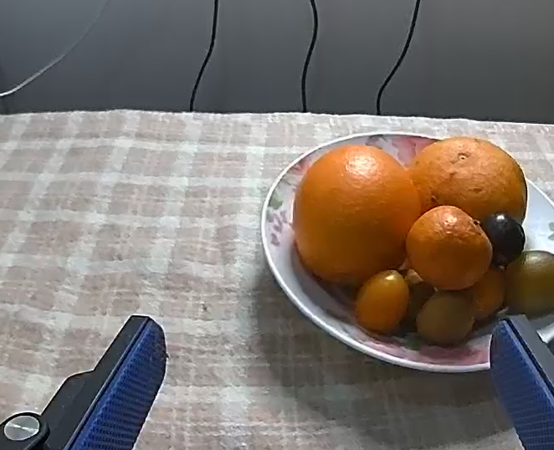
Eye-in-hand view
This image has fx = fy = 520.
point (65, 310) depth estimate - 10.2 in.
measured distance point (436, 86) to point (251, 3) - 8.6 in.
estimated depth of point (77, 157) - 13.8 in.
camera depth of point (436, 86) - 20.9 in.
camera-to-point (331, 82) distance - 20.9 in.
point (130, 48)-point (462, 163) closer to camera - Point (462, 163).
camera-to-point (251, 3) distance - 18.6 in.
